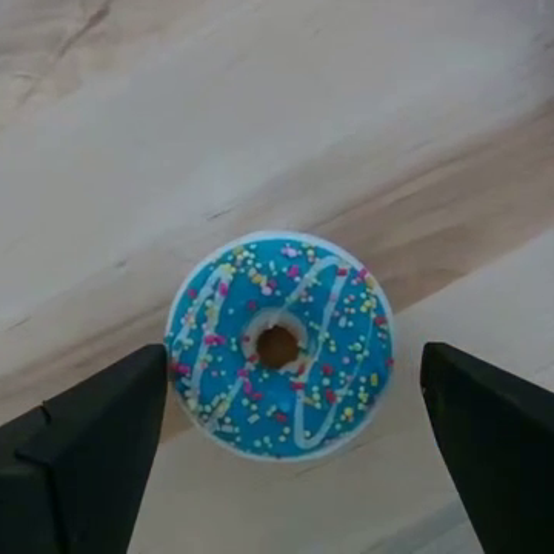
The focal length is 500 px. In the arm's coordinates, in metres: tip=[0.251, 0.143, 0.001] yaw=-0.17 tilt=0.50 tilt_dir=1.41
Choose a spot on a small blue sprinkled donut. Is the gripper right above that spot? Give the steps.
Small blue sprinkled donut: pixel (280, 347)
Where the gripper would land: (299, 369)
Offset right in the image ≈ -0.005 m
Offset up in the image ≈ 0.004 m
Image right, in the arm's axes = (cos(yaw), sin(yaw)) = (cos(-0.17), sin(-0.17)) = (0.986, -0.169)
Image up, in the arm's axes = (-sin(yaw), cos(yaw)) = (0.169, 0.986)
Move = offset right × image right + offset up × image up = -0.005 × (0.986, -0.169) + 0.004 × (0.169, 0.986) = (-0.004, 0.005) m
Target = tip + move = (0.251, 0.143) + (-0.004, 0.005) = (0.247, 0.148) m
Distance to move = √((-0.004)² + 0.005²) = 0.006 m
Lined up (within 0.02 m)? 0.006 < 0.02, so yes
